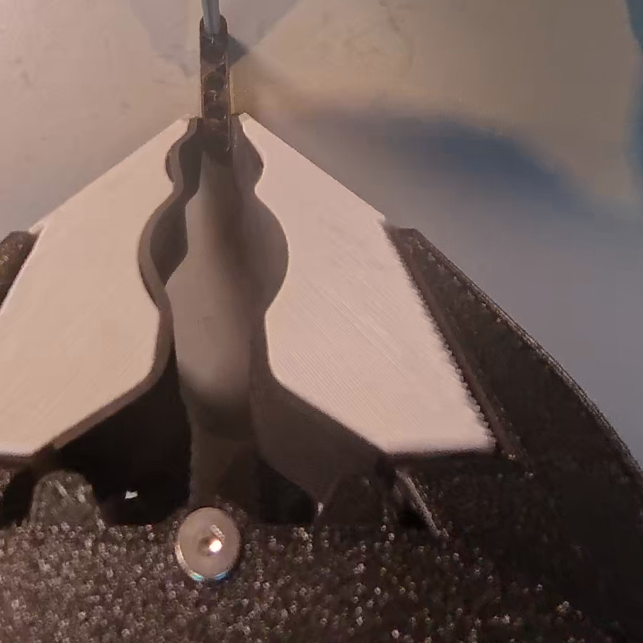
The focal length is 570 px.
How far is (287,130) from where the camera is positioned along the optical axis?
0.484 feet

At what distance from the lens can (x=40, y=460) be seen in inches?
2.53

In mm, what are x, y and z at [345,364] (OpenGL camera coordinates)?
(2, -5, -78)

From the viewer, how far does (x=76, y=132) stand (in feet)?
0.46

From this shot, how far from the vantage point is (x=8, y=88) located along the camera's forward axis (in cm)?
13.5

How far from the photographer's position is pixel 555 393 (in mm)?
80

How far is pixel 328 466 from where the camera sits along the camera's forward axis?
0.08 m

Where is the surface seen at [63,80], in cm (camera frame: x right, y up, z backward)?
(-7.1, 6.5, -13.7)

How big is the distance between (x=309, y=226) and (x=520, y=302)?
81 millimetres

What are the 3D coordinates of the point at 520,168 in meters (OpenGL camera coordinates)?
(0.052, 0.042, -0.157)

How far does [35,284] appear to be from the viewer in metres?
0.08

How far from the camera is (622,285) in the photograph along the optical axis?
6.41 inches

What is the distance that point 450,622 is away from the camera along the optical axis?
0.187ft

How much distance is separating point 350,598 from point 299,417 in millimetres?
22

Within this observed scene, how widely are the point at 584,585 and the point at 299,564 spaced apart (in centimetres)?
2.7
